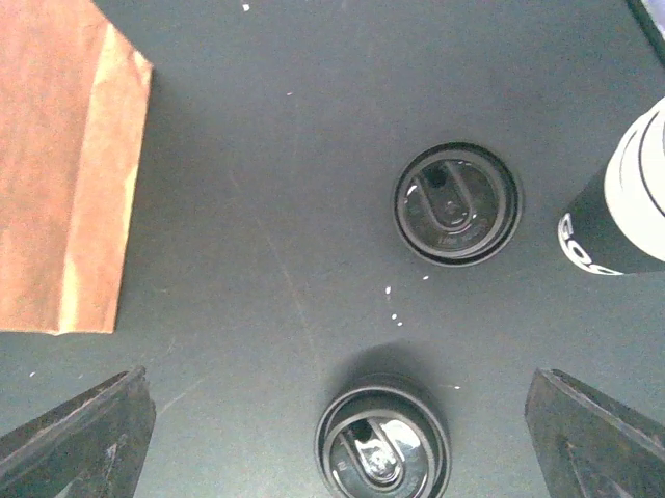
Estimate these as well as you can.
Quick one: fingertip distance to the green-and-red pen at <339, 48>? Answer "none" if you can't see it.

none

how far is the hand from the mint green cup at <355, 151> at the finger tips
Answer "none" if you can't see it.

none

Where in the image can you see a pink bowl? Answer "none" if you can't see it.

none

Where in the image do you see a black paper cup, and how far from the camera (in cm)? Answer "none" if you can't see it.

<620, 200>, 20.3 centimeters

